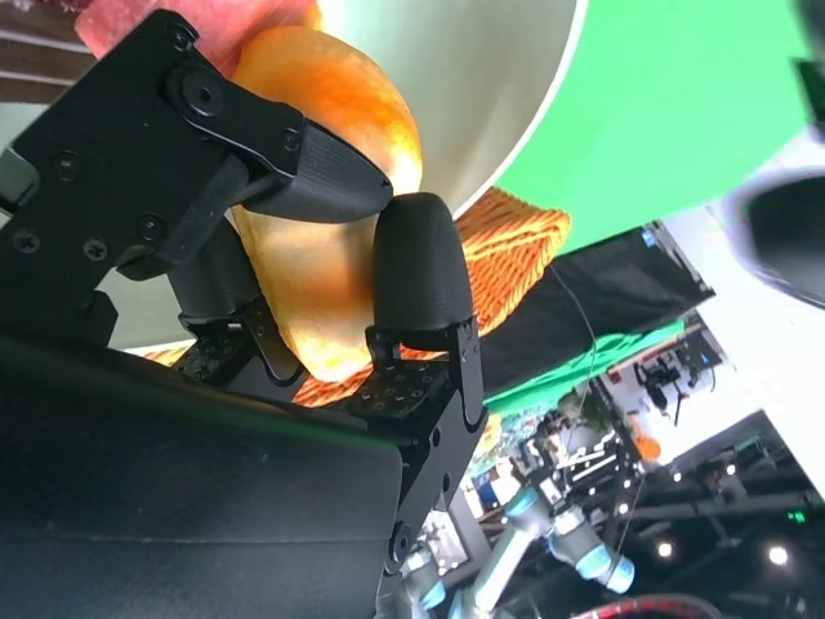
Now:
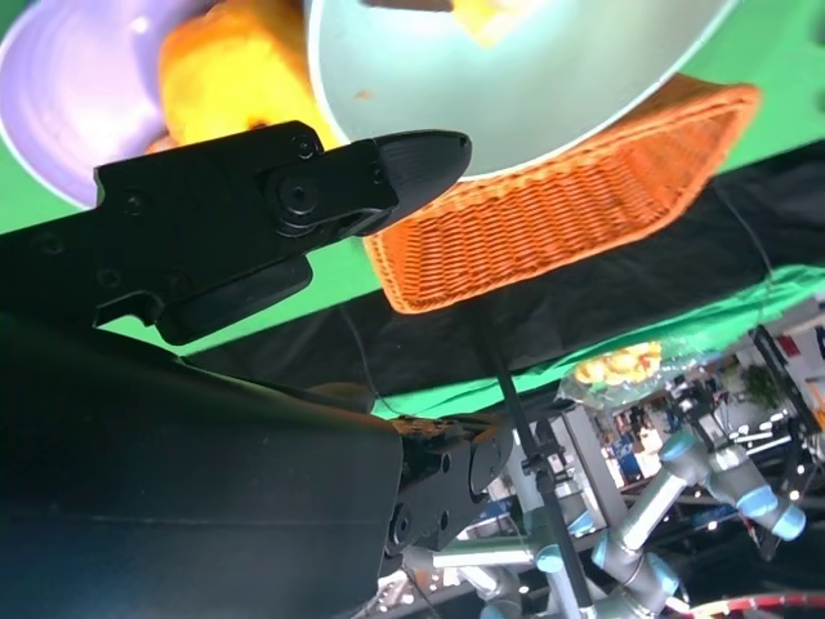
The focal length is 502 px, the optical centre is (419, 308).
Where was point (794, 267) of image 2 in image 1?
[614, 336]
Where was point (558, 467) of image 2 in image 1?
hidden
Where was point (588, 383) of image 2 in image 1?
hidden
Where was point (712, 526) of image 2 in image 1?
hidden
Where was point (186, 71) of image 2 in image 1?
out of view
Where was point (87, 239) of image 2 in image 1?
on the gripper
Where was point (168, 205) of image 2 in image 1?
on the gripper
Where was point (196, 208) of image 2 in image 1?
on the gripper
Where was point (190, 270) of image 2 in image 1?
on the gripper
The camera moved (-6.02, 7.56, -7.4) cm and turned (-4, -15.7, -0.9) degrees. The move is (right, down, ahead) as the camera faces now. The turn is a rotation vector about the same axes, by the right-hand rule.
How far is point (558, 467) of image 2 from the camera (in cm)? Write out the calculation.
Same point in image 1: hidden, so can't triangulate
Depth by eye ~ 148.9 cm
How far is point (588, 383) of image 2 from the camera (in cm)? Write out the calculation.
Same point in image 1: hidden, so can't triangulate
Depth by eye ~ 104.7 cm
